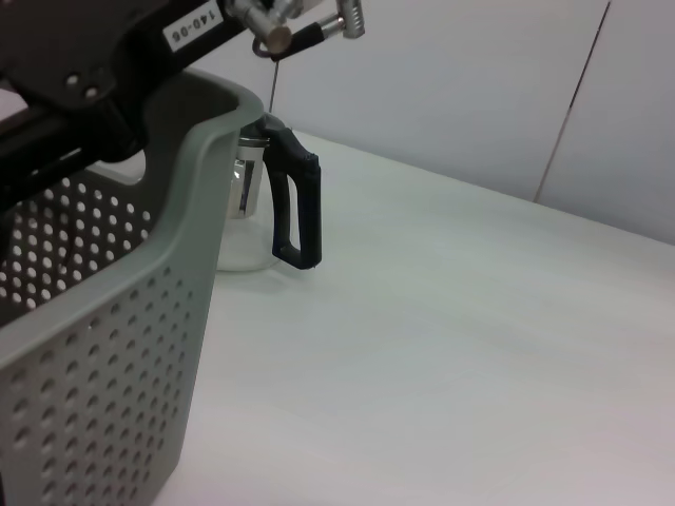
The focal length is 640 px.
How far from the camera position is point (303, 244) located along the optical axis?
1.622 ft

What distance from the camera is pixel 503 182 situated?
2.780 feet

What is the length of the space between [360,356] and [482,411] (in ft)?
0.292

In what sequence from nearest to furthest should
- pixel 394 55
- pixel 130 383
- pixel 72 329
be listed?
pixel 72 329
pixel 130 383
pixel 394 55

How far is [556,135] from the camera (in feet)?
2.638

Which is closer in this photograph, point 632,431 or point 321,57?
point 632,431

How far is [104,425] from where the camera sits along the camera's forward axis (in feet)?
0.737

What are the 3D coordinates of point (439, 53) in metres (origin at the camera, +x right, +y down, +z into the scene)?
(0.134, -0.253, 0.803)

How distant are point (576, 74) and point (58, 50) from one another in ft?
2.278

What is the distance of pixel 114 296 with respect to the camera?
0.614 feet

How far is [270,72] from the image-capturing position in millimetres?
860

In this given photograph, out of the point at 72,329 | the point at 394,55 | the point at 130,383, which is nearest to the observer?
the point at 72,329

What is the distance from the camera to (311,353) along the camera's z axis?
441 mm

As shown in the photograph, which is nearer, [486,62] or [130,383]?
[130,383]

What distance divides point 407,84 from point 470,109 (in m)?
0.087

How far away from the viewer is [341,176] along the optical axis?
0.768 metres

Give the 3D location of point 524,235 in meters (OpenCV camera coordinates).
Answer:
(0.216, -0.023, 0.718)

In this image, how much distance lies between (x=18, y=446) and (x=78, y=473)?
4.2 cm

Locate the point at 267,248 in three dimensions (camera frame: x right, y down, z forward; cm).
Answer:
(-5.5, -0.7, 55.0)

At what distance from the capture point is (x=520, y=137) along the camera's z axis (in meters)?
0.818

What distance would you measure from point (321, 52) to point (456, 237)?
0.334m

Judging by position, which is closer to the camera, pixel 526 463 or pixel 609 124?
pixel 526 463

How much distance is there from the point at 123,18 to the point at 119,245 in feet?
0.474
